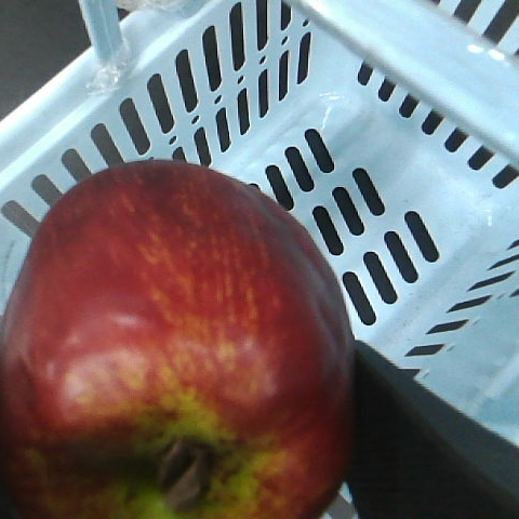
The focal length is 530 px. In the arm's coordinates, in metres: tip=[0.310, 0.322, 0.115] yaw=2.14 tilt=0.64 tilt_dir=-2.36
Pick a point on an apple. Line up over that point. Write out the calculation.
Apple: at (175, 346)
Where the gripper would land: (181, 376)
Offset right in the image: about 0.004 m
Offset up in the image: about 0.005 m
Image right, in the arm's axes = (cos(yaw), sin(yaw)) = (cos(2.14), sin(2.14)) = (-0.539, 0.842)
Image up, in the arm's axes = (-sin(yaw), cos(yaw)) = (-0.842, -0.539)
Move = offset right * image right + offset up * image up = 0.004 * (-0.539, 0.842) + 0.005 * (-0.842, -0.539) = (-0.006, 0.001) m
Goal = tip + move = (0.310, 0.322) + (-0.006, 0.001) = (0.304, 0.323) m
Distance to move = sqrt((-0.006)^2 + 0.001^2) = 0.006 m
Lined up to begin with (within 0.02 m)? 0.006 < 0.02, so yes
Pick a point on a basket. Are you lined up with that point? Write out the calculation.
Basket: at (391, 154)
Where the gripper would land: (181, 376)
Offset right in the image: about 0.103 m
Offset up in the image: about 0.139 m
Image right, in the arm's axes = (cos(yaw), sin(yaw)) = (cos(2.14), sin(2.14)) = (-0.539, 0.842)
Image up, in the arm's axes = (-sin(yaw), cos(yaw)) = (-0.842, -0.539)
Move = offset right * image right + offset up * image up = 0.103 * (-0.539, 0.842) + 0.139 * (-0.842, -0.539) = (-0.173, 0.012) m
Goal = tip + move = (0.310, 0.322) + (-0.173, 0.012) = (0.137, 0.334) m
Distance to move = sqrt((-0.173)^2 + 0.012^2) = 0.173 m
Lined up (within 0.02 m)? 0.173 >= 0.02, so no
